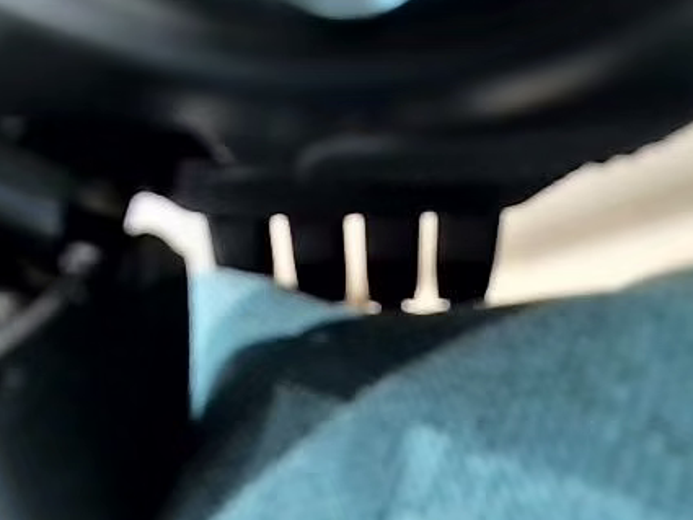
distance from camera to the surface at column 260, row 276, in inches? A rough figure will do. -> 5
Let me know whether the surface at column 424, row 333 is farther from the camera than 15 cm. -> no
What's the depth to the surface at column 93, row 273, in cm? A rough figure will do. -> 7
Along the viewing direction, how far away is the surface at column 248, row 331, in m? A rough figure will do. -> 0.10
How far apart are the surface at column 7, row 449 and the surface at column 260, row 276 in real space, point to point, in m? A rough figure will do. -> 0.06
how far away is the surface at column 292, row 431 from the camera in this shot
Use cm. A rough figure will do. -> 8
